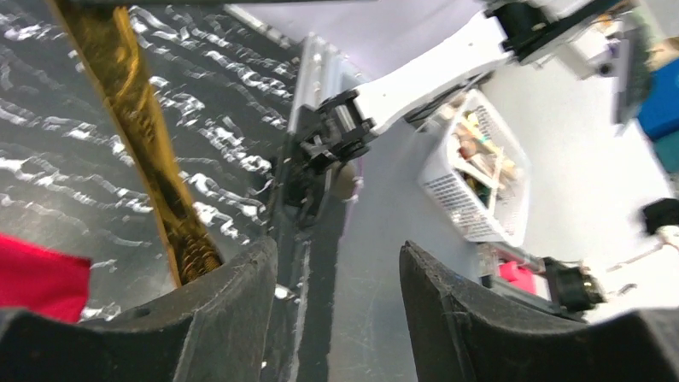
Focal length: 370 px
Align with the red napkin at pixel [38, 277]: left or right?
Left.

How big is the sideways gap from the hand to the gold blade at pixel [98, 27], and which way? Answer in cm.
Left 5.4 centimeters.

Compute the distance along the gripper's forward axis from the finger tips to the red napkin at pixel [38, 277]. Answer in cm.
6.8 centimeters.

